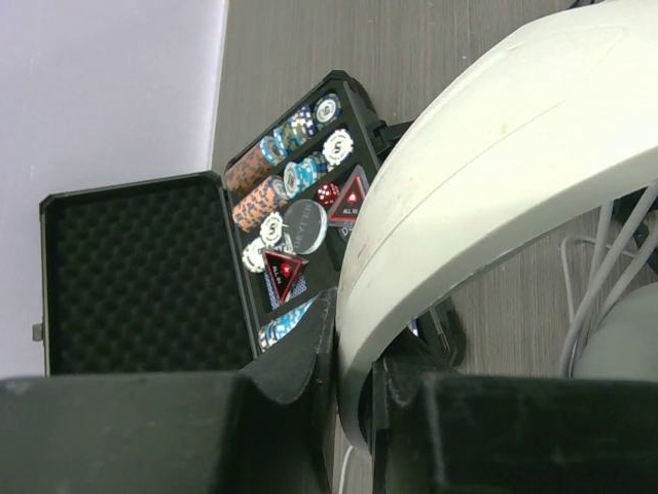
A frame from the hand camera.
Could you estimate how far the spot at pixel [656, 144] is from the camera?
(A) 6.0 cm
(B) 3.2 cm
(A)
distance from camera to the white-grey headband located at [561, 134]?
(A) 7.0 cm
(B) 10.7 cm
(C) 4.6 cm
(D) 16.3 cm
(A)
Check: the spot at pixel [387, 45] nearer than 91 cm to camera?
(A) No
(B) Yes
(B)
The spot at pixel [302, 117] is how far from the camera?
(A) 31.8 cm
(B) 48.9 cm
(B)
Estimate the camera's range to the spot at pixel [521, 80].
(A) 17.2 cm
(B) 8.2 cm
(B)
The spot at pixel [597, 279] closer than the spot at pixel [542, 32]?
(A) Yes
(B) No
(B)
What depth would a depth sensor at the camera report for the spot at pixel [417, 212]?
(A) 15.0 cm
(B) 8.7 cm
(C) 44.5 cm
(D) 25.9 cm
(B)
